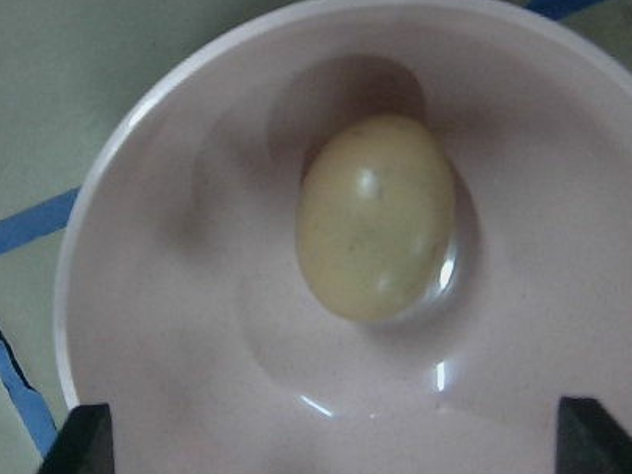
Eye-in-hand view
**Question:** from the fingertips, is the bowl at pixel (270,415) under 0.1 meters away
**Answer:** yes

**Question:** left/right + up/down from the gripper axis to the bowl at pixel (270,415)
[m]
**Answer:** 0.013 meters left and 0.025 meters down

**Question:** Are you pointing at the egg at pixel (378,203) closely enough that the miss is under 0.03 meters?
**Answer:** no

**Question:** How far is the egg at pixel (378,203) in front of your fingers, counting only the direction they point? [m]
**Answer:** about 0.034 meters

